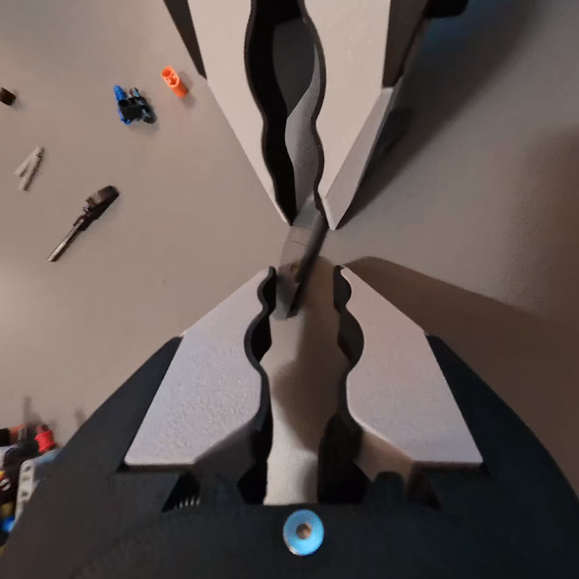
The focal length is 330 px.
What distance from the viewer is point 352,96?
10.4cm

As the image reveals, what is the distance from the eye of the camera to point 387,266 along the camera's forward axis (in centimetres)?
14.8

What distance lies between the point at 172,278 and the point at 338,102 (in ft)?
0.40

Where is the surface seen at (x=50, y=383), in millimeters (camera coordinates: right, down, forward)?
(-138, 56, 195)

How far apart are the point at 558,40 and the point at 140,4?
0.767ft

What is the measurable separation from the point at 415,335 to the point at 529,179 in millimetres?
98

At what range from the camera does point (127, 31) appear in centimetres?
22.0

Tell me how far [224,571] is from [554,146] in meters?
0.18

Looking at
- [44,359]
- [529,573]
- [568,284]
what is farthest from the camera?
[44,359]

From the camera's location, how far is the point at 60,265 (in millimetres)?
207

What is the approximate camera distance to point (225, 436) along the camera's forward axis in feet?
0.22

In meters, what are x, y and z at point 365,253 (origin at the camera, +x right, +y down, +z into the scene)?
(0.036, -0.016, 0.152)

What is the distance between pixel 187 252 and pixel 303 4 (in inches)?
4.72

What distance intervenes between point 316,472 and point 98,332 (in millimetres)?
141

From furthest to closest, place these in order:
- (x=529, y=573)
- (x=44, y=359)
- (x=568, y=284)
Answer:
(x=44, y=359) > (x=568, y=284) > (x=529, y=573)

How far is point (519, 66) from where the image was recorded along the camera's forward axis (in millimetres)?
143

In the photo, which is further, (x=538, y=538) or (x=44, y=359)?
(x=44, y=359)

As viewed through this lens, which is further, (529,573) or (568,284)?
(568,284)

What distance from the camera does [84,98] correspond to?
223 mm

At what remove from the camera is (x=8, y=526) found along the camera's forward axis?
15.5cm

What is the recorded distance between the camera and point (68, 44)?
23.5cm

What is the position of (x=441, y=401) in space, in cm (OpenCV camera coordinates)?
(3.5, 2.6, 7.1)
